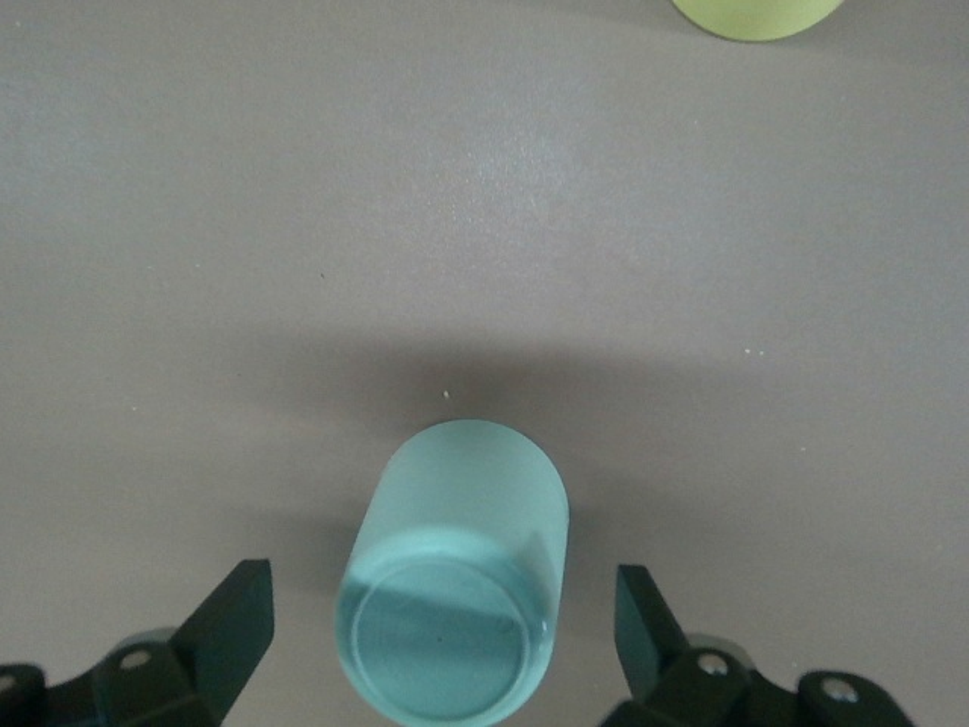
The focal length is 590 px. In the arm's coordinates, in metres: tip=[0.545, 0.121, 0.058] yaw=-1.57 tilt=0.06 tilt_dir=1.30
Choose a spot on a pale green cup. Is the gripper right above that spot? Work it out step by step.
Pale green cup: pixel (454, 591)
Where the gripper would land: (449, 579)
Error right in the image ≈ 0.004 m
Error up in the image ≈ 0.006 m (measured in the arm's xy plane; from this camera angle, the point appears below the landing spot)
Image right, in the arm's axes = (cos(yaw), sin(yaw)) = (cos(-1.57), sin(-1.57)) = (0.001, -1.000)
Image up, in the arm's axes = (-sin(yaw), cos(yaw)) = (1.000, 0.001)
Move = error right × image right + error up × image up = 0.004 × (0.001, -1.000) + 0.006 × (1.000, 0.001) = (0.006, -0.004) m
New position = tip + move = (0.545, 0.121) + (0.006, -0.004) = (0.551, 0.117) m
Distance to move = √(0.006² + (-0.004)²) = 0.007 m
Lined up (within 0.02 m)? 0.007 < 0.02, so yes
